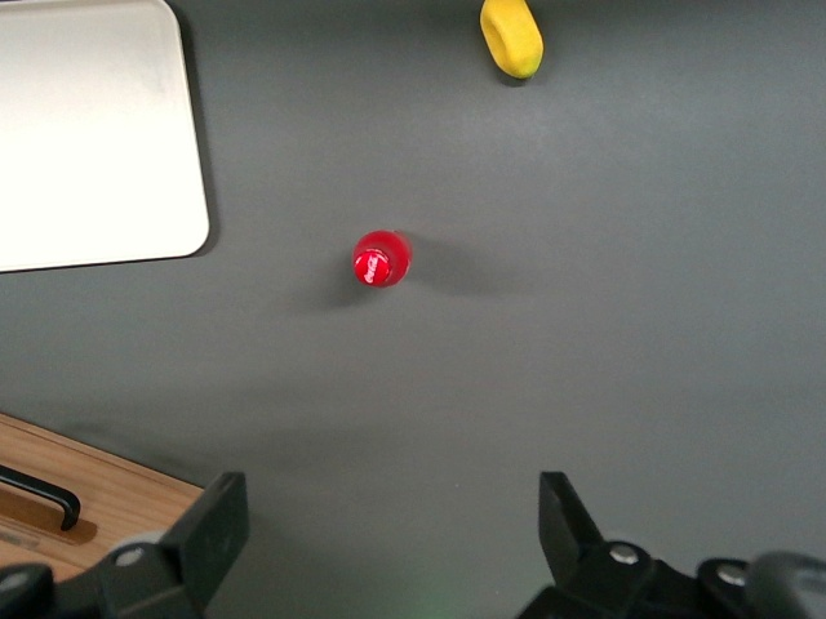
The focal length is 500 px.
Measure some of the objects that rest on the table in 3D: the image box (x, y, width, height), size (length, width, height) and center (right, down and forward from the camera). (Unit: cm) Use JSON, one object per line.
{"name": "red bottle", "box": [352, 230, 60, 58], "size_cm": [5.1, 4.5, 15.5], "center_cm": [-2.7, -5.2, 48.5]}

